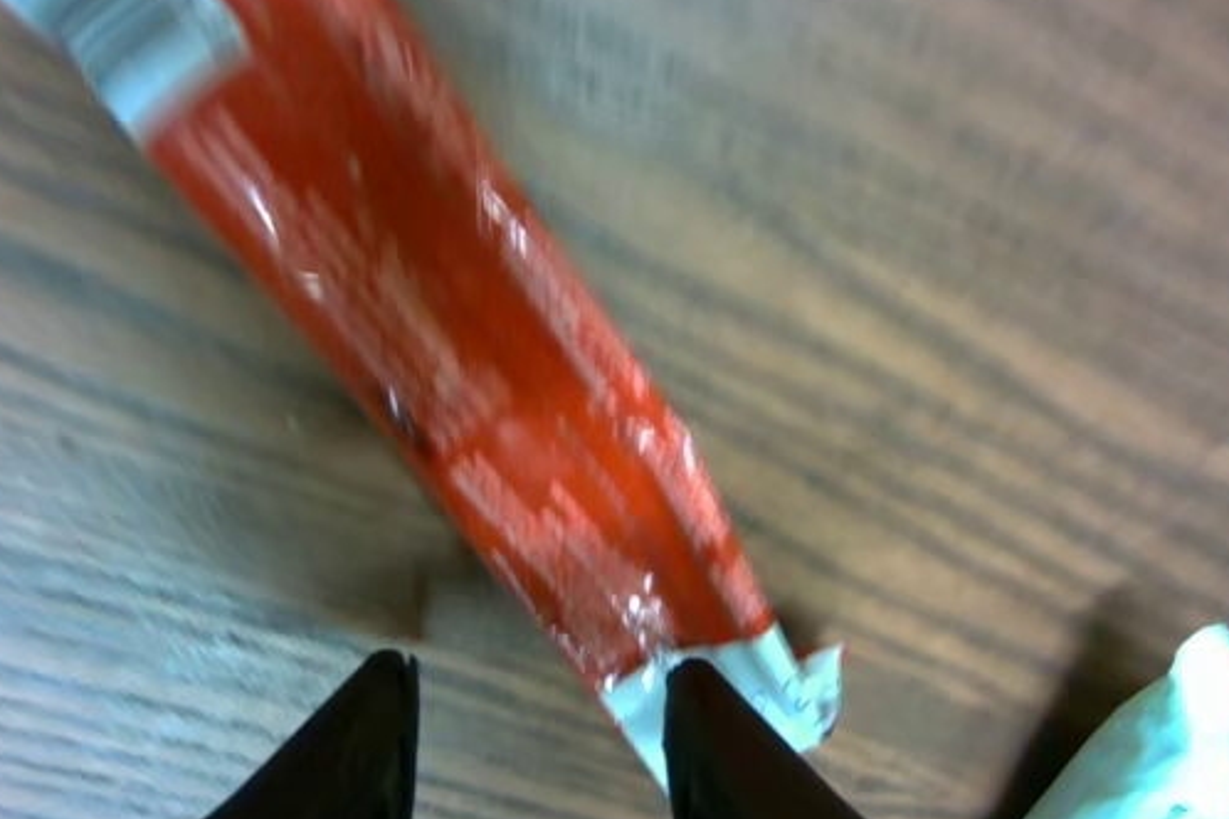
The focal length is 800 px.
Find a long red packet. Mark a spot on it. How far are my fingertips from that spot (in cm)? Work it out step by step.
Where the fingertips would meet: pixel (547, 697), depth ≈ 9.5 cm
Long red packet: pixel (255, 62), depth ≈ 7.9 cm
Forward = object depth − fingertip depth = 7.9 − 9.5 = -1.6 cm
Right of the fingertips ≈ -2.9 cm
Down from the fingertips ≈ -6.9 cm
Distance = √(forward² + right² + down²) = √((-1.6)² + (-2.9)² + (-6.9)²) = 7.7 cm
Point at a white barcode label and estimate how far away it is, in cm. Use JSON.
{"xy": [136, 16], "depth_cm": 7.5}
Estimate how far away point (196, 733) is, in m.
0.104
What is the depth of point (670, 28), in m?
0.090
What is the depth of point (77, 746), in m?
0.101
